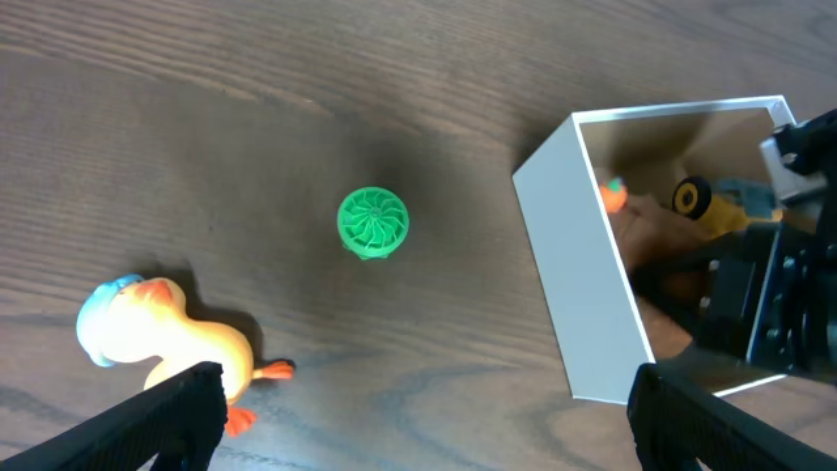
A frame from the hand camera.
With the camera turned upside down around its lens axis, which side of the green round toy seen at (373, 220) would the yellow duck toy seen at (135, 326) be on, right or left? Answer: right
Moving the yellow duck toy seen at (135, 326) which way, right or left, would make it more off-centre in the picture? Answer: left
